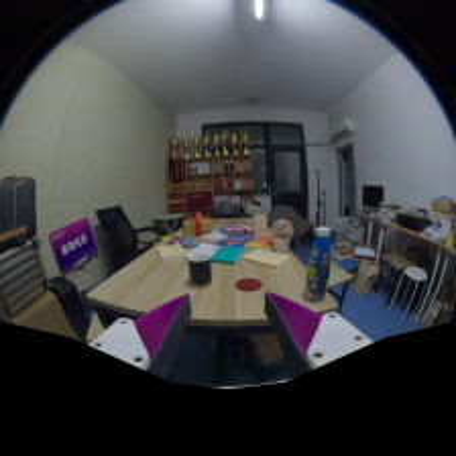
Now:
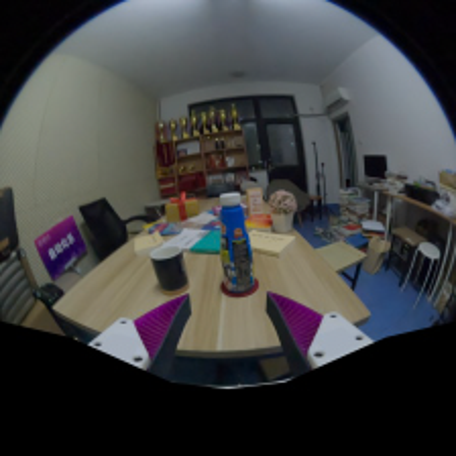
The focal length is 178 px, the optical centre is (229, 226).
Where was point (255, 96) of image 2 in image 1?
[266, 123]
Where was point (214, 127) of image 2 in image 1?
[225, 149]
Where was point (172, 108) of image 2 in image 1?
[186, 127]
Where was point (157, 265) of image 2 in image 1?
[191, 266]
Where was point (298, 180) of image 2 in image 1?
[299, 206]
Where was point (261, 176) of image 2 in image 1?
[265, 200]
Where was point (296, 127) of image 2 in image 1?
[302, 155]
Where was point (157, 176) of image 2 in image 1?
[167, 191]
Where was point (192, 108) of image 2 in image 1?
[206, 129]
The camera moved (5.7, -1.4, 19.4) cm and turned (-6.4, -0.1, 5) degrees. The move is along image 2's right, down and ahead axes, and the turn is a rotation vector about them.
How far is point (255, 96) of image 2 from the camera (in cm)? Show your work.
In image 1: (266, 123)
Lens distortion: too large to triangulate
Depth by eye ≈ 300.0 cm
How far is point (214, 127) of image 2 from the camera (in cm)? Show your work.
In image 1: (225, 149)
Lens distortion: too large to triangulate
Depth by eye ≈ 305.7 cm
